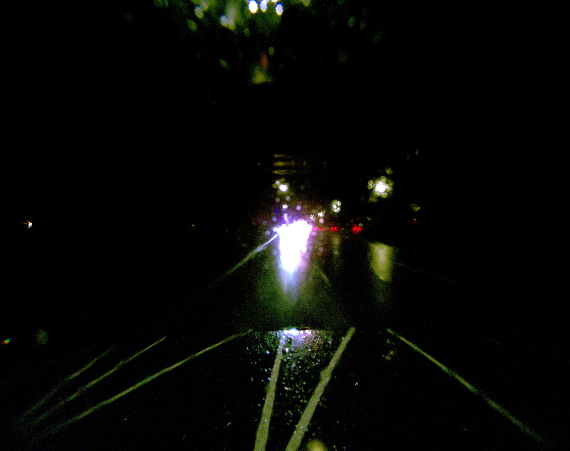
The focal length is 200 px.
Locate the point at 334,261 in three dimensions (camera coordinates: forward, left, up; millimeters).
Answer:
(9095, -2194, -1550)

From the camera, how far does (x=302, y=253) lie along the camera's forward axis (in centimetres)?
1204

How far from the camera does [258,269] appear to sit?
25.4 feet

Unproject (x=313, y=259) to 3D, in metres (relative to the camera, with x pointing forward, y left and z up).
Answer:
(9.73, -1.31, -1.56)

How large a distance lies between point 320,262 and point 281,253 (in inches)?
143

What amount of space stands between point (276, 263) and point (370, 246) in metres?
8.40

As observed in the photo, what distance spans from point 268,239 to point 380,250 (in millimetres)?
12262

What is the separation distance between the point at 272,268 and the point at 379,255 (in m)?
5.92

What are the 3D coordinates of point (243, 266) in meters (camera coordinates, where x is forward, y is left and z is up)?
(8.40, 1.78, -1.64)

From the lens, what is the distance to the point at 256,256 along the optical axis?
37.2ft

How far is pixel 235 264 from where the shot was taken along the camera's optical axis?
792 cm

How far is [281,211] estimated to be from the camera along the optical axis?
5914 cm

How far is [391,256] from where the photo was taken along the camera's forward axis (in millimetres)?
9897

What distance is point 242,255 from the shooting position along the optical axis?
33.1ft

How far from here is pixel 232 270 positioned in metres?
7.01

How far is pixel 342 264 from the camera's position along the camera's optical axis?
850cm
